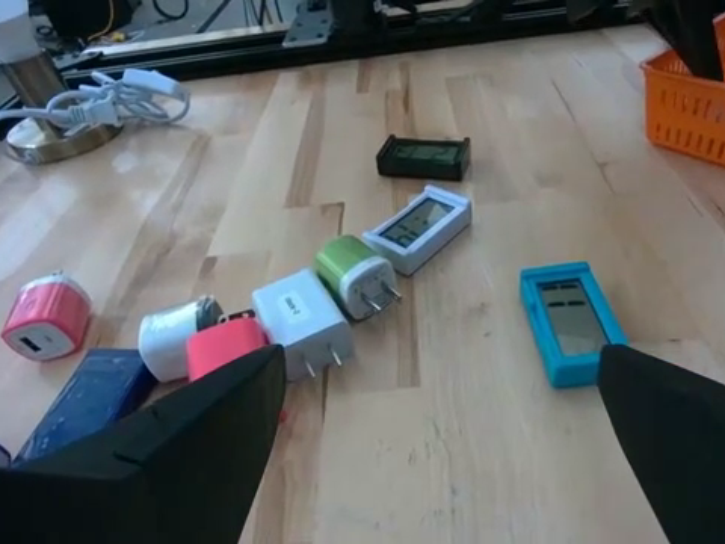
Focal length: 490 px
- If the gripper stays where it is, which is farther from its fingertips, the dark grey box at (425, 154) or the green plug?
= dark grey box
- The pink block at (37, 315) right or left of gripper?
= left
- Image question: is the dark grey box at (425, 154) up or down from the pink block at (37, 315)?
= up
